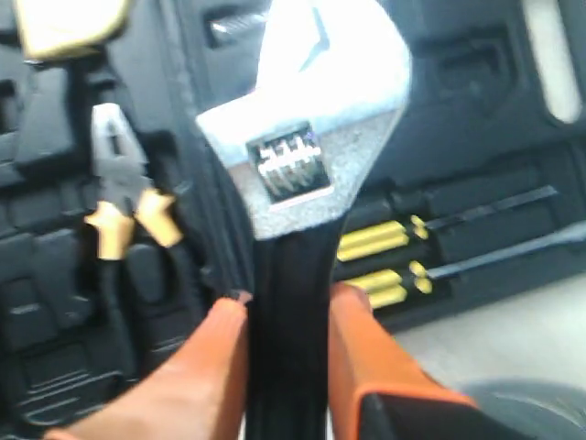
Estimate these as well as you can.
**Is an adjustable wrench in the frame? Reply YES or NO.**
YES

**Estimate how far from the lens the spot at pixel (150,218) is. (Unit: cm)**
23.9 cm

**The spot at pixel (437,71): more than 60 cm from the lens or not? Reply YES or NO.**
NO

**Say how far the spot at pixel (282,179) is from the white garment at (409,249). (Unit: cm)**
There isn't a white garment in this view.

